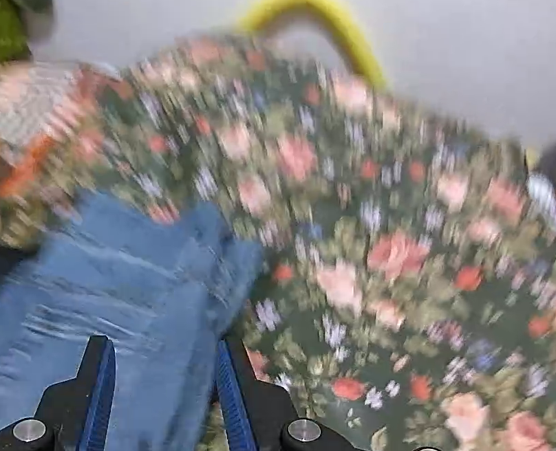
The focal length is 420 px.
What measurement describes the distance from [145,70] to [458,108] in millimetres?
1101

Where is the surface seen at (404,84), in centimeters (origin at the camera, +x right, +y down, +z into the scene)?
(42.9, -44.6, 128.9)

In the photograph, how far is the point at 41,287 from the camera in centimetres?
29.5

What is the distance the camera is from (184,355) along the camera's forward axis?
24.2cm

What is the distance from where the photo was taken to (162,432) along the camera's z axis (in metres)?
0.205

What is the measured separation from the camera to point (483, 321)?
1.160ft

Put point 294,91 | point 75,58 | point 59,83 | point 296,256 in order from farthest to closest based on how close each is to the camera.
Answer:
point 75,58 > point 59,83 > point 294,91 > point 296,256

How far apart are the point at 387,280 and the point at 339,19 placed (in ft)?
3.404

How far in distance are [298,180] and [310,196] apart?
21mm

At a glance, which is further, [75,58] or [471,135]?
[75,58]

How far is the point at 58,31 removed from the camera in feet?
4.289

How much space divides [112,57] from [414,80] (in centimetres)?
104.6

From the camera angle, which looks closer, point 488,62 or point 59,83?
point 59,83

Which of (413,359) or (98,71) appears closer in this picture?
(413,359)

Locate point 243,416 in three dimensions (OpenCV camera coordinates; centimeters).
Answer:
(-0.6, 4.0, 8.3)

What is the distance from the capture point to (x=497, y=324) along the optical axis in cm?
35.0

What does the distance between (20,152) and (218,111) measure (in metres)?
0.410

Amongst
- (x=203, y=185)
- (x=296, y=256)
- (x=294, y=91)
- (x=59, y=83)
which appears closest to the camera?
(x=296, y=256)

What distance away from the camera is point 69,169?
1.524ft

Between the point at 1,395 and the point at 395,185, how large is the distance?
1.426 ft

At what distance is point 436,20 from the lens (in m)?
1.121

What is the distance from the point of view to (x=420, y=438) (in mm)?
269

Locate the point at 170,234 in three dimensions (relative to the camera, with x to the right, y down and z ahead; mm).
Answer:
(-91, 8, 353)
